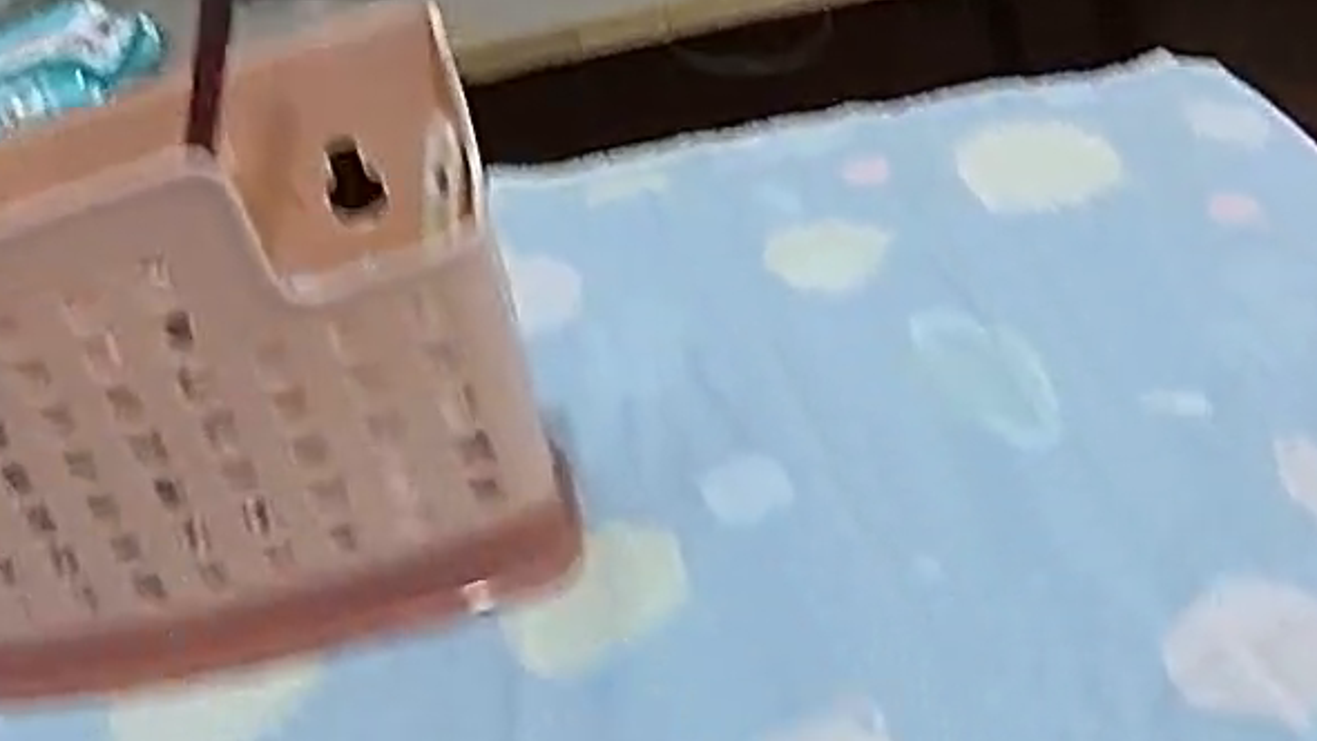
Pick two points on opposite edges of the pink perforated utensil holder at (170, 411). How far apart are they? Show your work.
Real span ≈ 15.6 cm
Edge pixels: (79, 118), (232, 668)
Span in the image = √((232 - 79)² + (668 - 118)²) = 571 px
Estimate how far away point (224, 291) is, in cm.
31.0
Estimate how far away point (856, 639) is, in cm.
32.7
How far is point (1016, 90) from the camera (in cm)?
52.0
